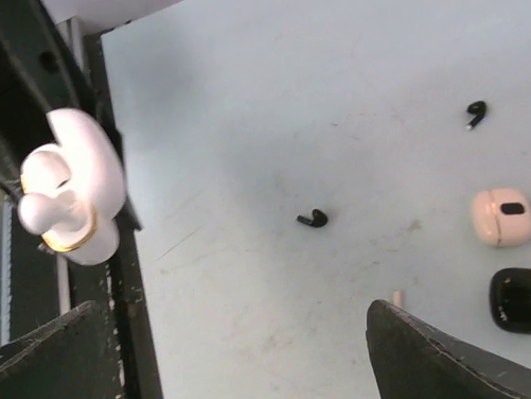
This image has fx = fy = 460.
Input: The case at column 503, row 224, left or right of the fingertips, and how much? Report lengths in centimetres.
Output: 22.2 cm right
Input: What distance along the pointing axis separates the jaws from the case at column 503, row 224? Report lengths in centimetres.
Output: 17.5 cm
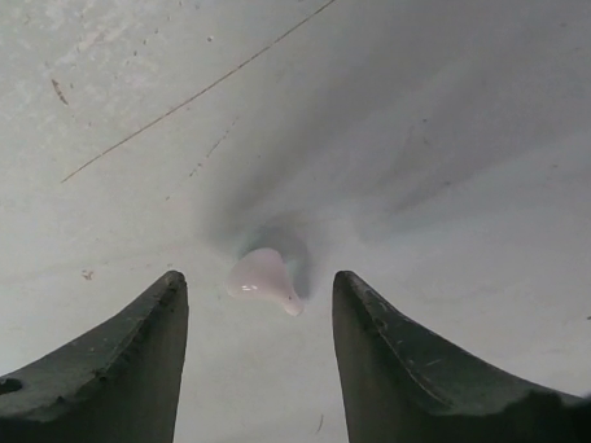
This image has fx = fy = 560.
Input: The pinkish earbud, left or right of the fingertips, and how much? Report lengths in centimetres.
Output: 0.2 cm right
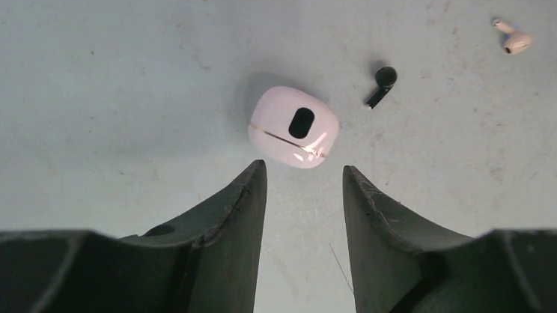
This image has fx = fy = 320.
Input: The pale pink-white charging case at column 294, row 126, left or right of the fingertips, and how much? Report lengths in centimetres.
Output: 0.5 cm left
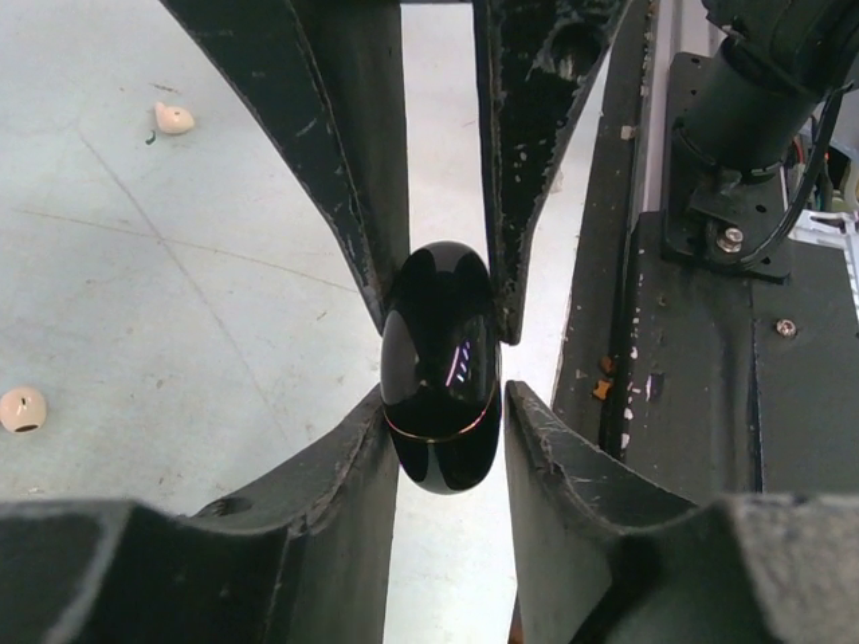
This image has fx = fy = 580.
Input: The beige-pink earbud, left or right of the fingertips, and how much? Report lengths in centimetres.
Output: 17.2 cm left
